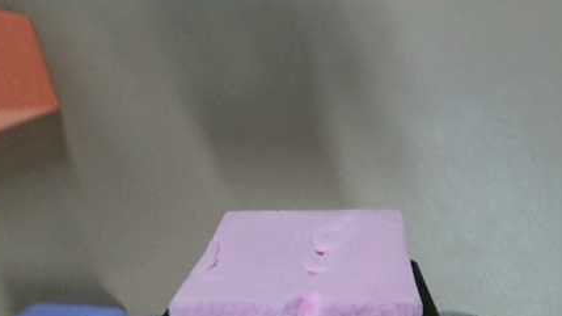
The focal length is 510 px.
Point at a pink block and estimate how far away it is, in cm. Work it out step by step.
Position in the image: (296, 310)
Edge pixels: (169, 309), (421, 309)
Span in pixels = 421 − 169 = 252 px
Real span ≈ 5.6 cm
Depth = focal length × real span / span in pixels = 510 × 5.6 / 252 = 11.3 cm
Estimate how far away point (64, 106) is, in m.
0.309
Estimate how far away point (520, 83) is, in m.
0.291
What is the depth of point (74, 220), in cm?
31.0
